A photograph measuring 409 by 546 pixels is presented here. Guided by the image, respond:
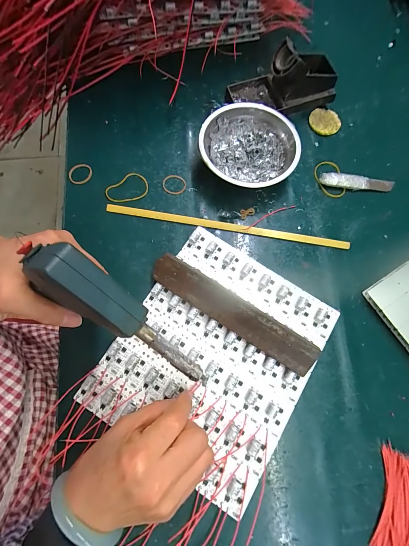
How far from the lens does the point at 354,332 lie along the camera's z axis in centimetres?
30.5

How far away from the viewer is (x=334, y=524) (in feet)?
0.838

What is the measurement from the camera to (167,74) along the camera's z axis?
1.279 feet

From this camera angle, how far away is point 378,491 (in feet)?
0.866

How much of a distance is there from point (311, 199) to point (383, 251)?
11.4cm

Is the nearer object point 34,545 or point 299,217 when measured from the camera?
point 34,545

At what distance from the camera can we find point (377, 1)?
480 mm

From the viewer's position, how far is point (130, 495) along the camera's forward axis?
18.3 centimetres

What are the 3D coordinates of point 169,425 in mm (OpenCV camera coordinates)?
(-29, 124, 210)

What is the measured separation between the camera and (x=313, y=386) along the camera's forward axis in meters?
0.286

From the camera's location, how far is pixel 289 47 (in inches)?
13.18

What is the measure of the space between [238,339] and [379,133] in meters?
0.374

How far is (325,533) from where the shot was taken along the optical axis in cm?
25.3

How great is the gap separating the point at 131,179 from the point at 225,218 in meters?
0.137

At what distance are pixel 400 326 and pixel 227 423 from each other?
225mm

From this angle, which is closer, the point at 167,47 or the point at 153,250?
the point at 153,250

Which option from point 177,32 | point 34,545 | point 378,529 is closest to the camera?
point 34,545

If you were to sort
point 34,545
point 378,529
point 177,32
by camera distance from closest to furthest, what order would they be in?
point 34,545 → point 378,529 → point 177,32

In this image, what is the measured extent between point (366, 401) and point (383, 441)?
4.1 centimetres

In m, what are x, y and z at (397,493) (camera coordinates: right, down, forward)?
(0.194, 0.221, 0.258)

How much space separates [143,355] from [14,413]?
12.8cm

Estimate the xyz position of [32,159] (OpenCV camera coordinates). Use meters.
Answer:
(-0.780, -0.515, 1.168)

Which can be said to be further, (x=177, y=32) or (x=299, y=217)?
(x=177, y=32)
